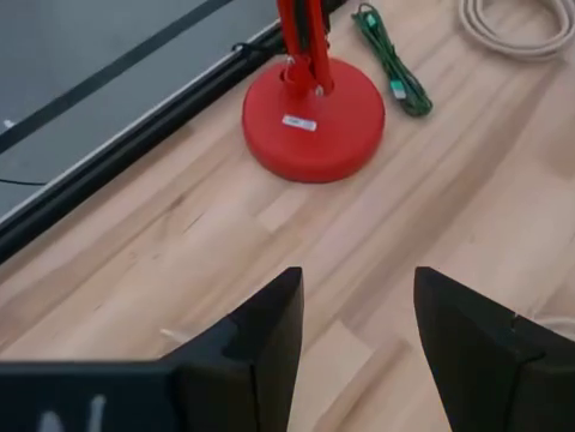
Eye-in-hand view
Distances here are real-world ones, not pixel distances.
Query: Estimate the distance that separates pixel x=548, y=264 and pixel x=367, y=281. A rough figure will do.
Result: It comes to 7 inches.
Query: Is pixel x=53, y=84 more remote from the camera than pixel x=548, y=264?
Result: yep
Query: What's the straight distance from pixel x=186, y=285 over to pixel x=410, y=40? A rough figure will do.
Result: Close to 15 inches.
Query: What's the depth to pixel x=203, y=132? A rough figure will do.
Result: Roughly 16 inches from the viewpoint.
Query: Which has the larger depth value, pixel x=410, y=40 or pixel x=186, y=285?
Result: Pixel x=410, y=40, I'd say.
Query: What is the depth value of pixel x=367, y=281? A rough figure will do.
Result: Roughly 14 inches from the viewpoint.
